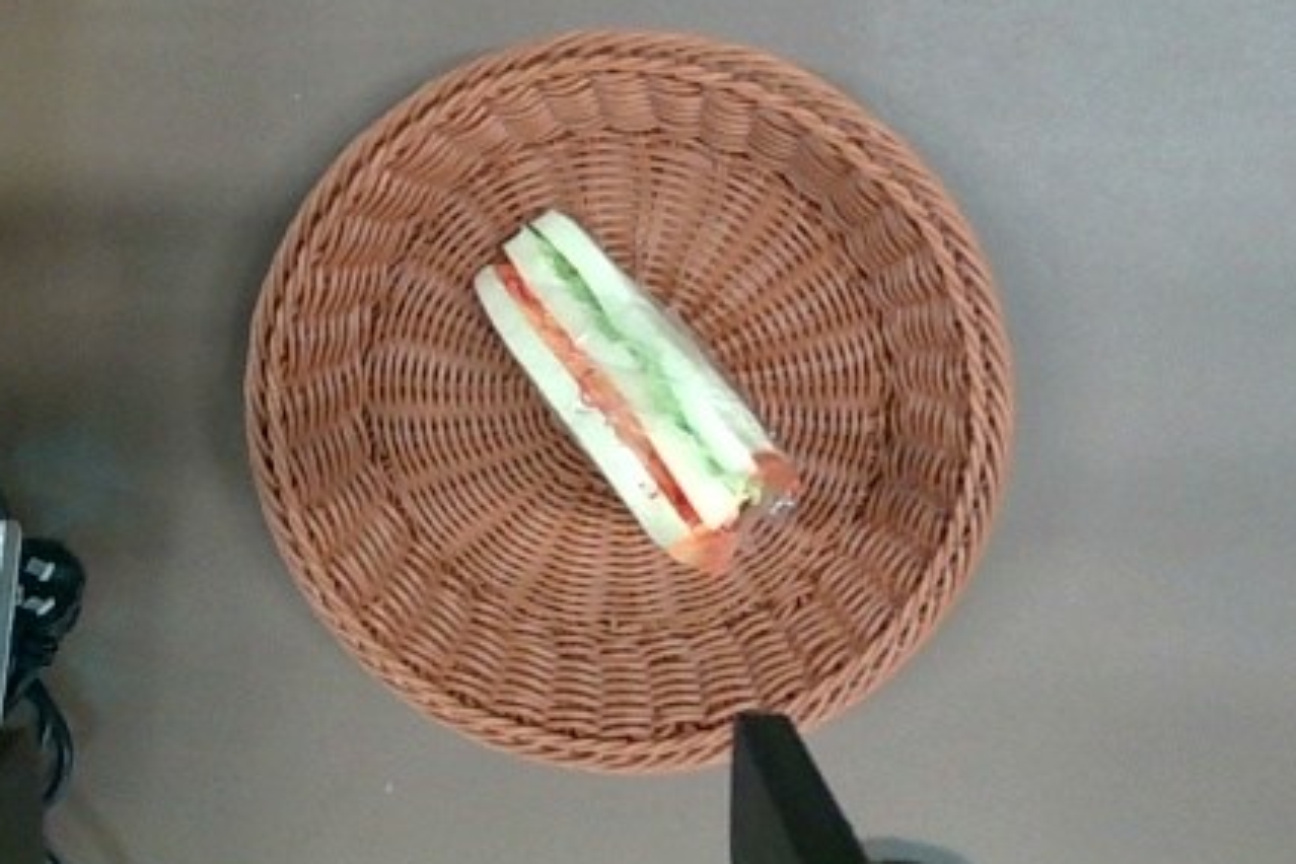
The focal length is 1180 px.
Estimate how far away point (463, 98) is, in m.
0.430
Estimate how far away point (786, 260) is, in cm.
47.4
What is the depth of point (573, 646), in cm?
50.9
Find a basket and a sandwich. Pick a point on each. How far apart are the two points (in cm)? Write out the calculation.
Basket: pixel (403, 558), depth ≈ 50.1 cm
Sandwich: pixel (631, 393), depth ≈ 40.5 cm
Gap in the image plane ≈ 11.8 cm
Depth gap = 50.1 - 40.5 = 9.6 cm
Total distance = √(gap in the image plane² + depth gap²) = √(11.8² + 9.6²) = 15.2 cm
